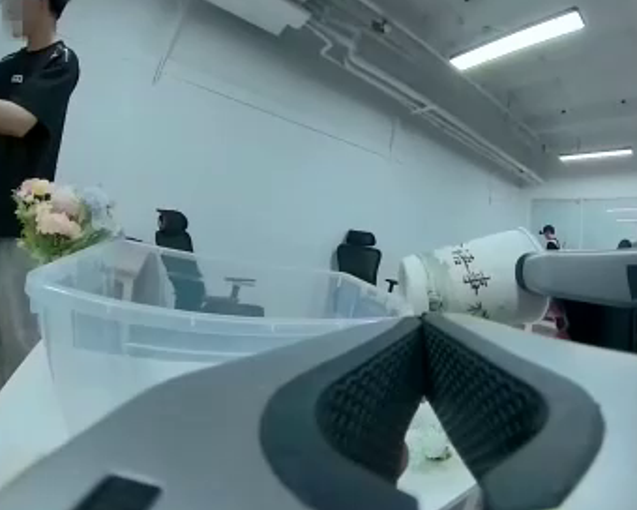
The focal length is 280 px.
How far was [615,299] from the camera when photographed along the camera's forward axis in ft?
0.327

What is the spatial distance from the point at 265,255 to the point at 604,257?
2.886m

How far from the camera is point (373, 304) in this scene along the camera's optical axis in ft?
2.369

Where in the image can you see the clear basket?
[143,323]

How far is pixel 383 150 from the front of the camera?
128.09 inches

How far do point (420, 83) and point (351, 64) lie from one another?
3.468 feet

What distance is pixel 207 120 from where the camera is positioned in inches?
97.50

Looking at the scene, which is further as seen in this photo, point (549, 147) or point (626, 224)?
point (549, 147)

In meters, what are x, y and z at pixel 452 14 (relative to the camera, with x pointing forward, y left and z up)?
(2.076, -1.283, 2.586)

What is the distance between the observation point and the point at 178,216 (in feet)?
7.274

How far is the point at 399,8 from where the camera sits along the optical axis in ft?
7.383

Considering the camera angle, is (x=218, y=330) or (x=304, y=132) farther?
(x=304, y=132)

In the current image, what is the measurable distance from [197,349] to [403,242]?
11.202 ft

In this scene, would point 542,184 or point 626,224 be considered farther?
point 542,184

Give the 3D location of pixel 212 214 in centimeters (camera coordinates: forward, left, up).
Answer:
(266.2, 96.4, 33.0)

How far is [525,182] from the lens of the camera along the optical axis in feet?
15.536

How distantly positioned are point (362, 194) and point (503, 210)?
123.53 inches

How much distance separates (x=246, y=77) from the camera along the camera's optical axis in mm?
2508
